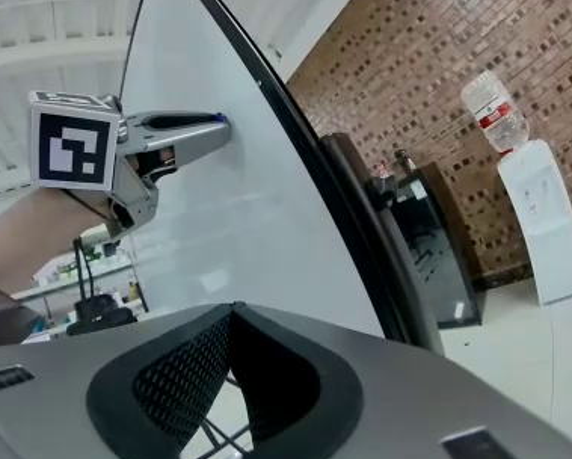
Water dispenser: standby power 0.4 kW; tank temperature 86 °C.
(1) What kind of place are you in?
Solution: It's an indoor room with a pale floor, a brown tile-patterned wall and shelves in the background.
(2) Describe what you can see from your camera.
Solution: A large white panel with a black edge fills the middle of the view, and a grey gripper with a black-and-white marker cube is held against it by someone's arm. On the right, a water dispenser with a big clear bottle stands by a brown patterned wall, near a dark cabinet. The dark jaws of your own gripper are at the bottom.
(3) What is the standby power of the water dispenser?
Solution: 0.4 kW
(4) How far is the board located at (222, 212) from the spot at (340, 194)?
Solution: 21.4 cm
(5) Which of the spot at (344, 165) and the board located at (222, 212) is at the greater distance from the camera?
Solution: the board located at (222, 212)
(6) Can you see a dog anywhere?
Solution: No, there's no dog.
